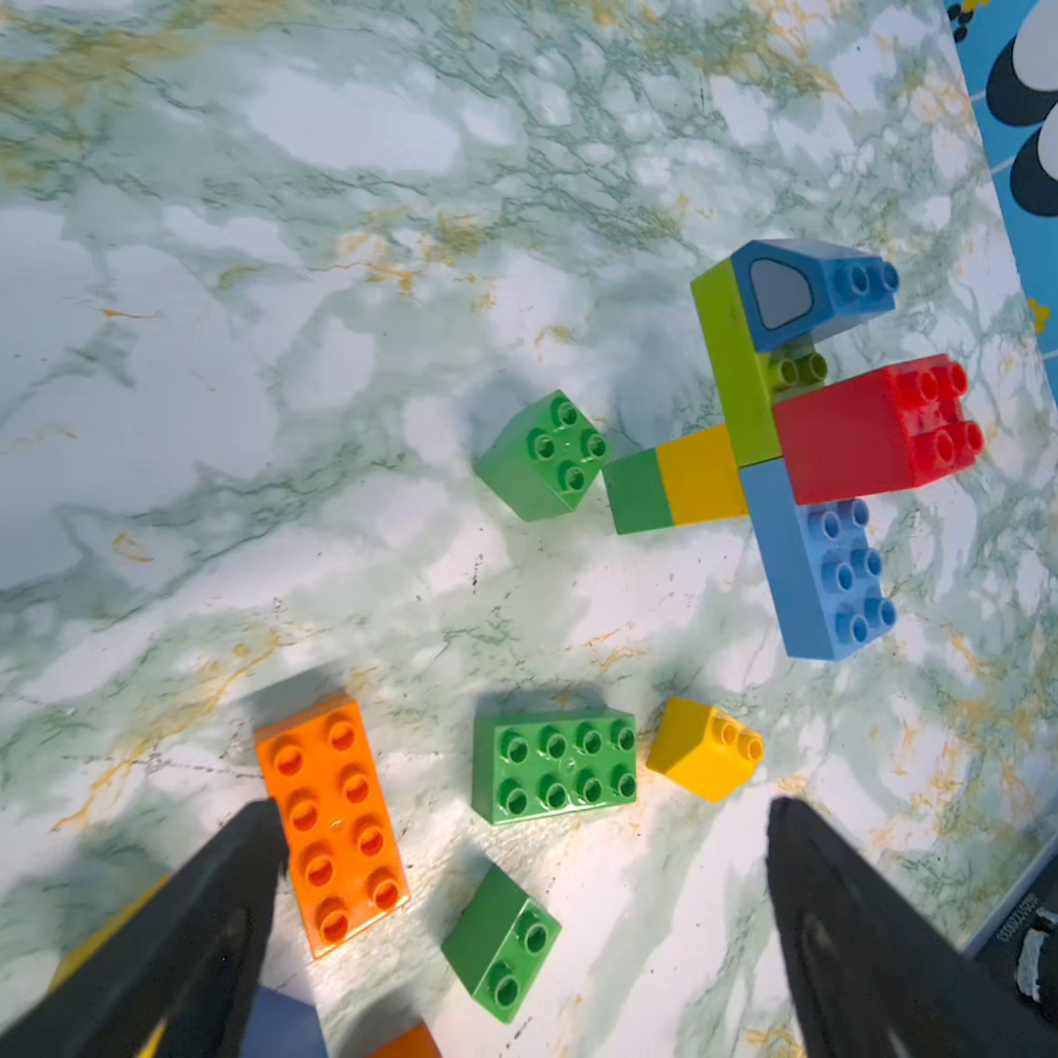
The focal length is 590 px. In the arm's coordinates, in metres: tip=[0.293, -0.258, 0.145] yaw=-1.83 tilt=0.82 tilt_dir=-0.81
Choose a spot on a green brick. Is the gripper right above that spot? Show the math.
Green brick: pixel (506, 931)
Going straight down, the gripper lands at: (347, 732)
Offset right in the picture ~ 0.054 m
Offset up in the picture ~ -0.062 m
Picture right, in the arm's axes = (cos(yaw), sin(yaw)) = (cos(-1.83), sin(-1.83)) = (-0.256, -0.967)
Picture up, in the arm's axes = (-sin(yaw), cos(yaw)) = (0.967, -0.256)
Move = offset right * picture right + offset up * picture up = 0.054 * (-0.256, -0.967) + (-0.062) * (0.967, -0.256) = (-0.074, -0.036) m
Target = tip + move = (0.293, -0.258) + (-0.074, -0.036) = (0.219, -0.294) m
Length of the move = sqrt((-0.074)**2 + (-0.036)**2) = 0.082 m
Lined up (within 0.02 m)? 0.082 >= 0.02, so no
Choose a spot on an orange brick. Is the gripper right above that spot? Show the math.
Orange brick: pixel (312, 751)
Going straight down, the gripper lands at: (347, 732)
Offset right in the picture ~ -0.010 m
Offset up in the picture ~ -0.005 m
Picture right, in the arm's axes = (cos(yaw), sin(yaw)) = (cos(-1.83), sin(-1.83)) = (-0.256, -0.967)
Picture up, in the arm's axes = (-sin(yaw), cos(yaw)) = (0.967, -0.256)
Move = offset right * picture right + offset up * picture up = -0.010 * (-0.256, -0.967) + (-0.005) * (0.967, -0.256) = (-0.002, 0.011) m
Target = tip + move = (0.293, -0.258) + (-0.002, 0.011) = (0.291, -0.247) m
Length of the move = sqrt((-0.002)**2 + 0.011**2) = 0.011 m
Lined up (within 0.02 m)? 0.011 < 0.02, so yes
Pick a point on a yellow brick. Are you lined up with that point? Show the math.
Yellow brick: pixel (706, 751)
Going straight down, the gripper lands at: (347, 732)
Offset right in the picture ~ 0.146 m
Offset up in the picture ~ -0.017 m
Picture right, in the arm's axes = (cos(yaw), sin(yaw)) = (cos(-1.83), sin(-1.83)) = (-0.256, -0.967)
Picture up, in the arm's axes = (-sin(yaw), cos(yaw)) = (0.967, -0.256)
Move = offset right * picture right + offset up * picture up = 0.146 * (-0.256, -0.967) + (-0.017) * (0.967, -0.256) = (-0.054, -0.137) m
Target = tip + move = (0.293, -0.258) + (-0.054, -0.137) = (0.239, -0.395) m
Length of the move = sqrt((-0.054)**2 + (-0.137)**2) = 0.147 m
Lined up (within 0.02 m)? 0.147 >= 0.02, so no
